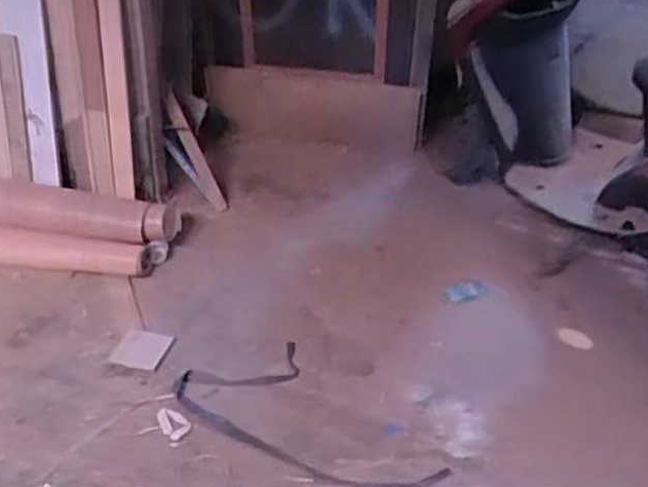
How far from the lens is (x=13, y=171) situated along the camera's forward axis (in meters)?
2.34

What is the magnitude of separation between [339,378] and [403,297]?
1.289 ft

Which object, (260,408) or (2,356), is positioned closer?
(260,408)

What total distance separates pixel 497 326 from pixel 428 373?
0.967 feet

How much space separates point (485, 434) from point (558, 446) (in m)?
0.18

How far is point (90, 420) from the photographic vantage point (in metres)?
1.77

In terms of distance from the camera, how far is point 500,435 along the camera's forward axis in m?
1.78

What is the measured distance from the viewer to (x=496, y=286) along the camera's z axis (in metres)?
2.22

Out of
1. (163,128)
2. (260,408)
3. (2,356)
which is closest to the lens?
(260,408)

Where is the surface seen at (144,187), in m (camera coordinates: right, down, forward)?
(-0.586, -0.180, 2.454)

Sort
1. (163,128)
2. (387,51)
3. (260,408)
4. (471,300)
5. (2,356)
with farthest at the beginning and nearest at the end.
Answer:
(387,51) → (163,128) → (471,300) → (2,356) → (260,408)

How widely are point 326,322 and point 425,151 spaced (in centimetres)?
103.0

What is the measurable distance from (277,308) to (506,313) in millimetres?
663

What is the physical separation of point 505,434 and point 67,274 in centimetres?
130.5

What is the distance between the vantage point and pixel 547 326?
2.07 meters

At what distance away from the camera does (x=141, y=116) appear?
2.33m

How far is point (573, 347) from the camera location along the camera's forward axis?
203.1 centimetres

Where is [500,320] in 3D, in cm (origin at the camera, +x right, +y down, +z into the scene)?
(50.8, 22.1, 210.9)

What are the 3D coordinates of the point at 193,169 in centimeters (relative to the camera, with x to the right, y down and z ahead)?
(-46.5, -26.3, 268.6)

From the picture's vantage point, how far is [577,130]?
239.2 centimetres

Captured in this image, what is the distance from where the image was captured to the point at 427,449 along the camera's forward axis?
1711 millimetres

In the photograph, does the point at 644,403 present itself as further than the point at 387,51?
No

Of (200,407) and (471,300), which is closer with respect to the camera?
(200,407)
